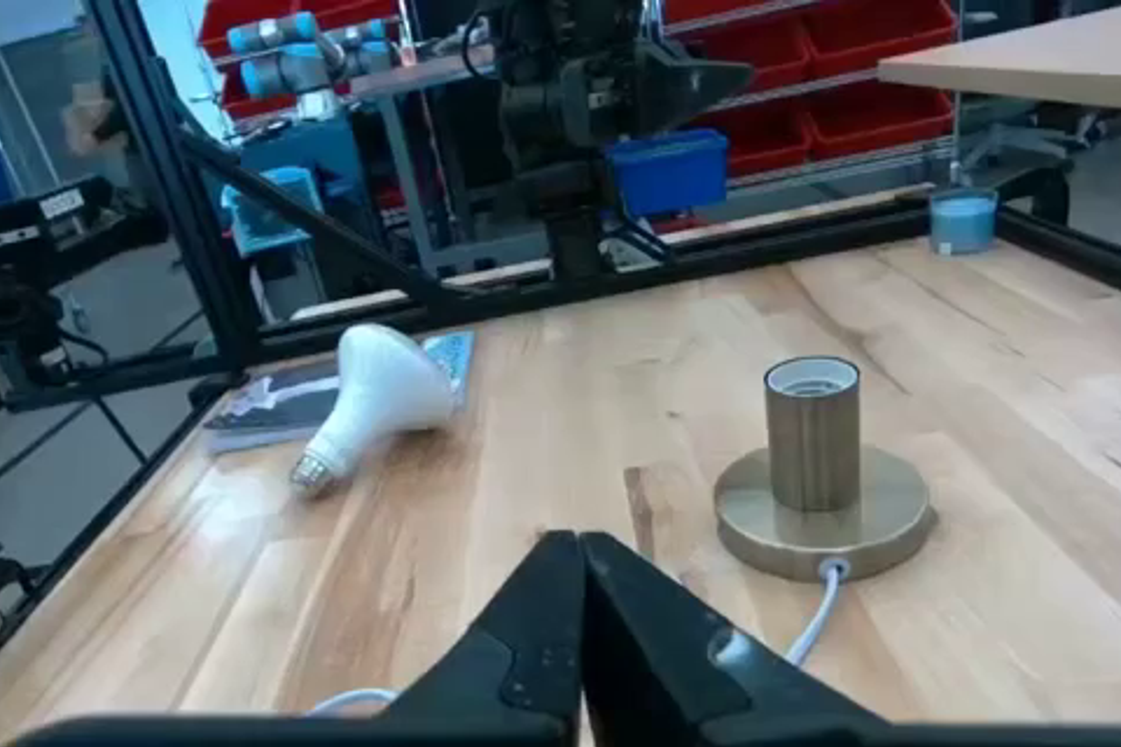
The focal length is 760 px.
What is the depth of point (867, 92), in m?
2.617
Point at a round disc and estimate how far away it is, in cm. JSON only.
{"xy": [778, 538], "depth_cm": 32.6}
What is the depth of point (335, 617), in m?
0.372
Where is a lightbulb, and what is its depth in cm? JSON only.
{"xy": [395, 398], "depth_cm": 49.2}
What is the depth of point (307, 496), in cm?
48.6
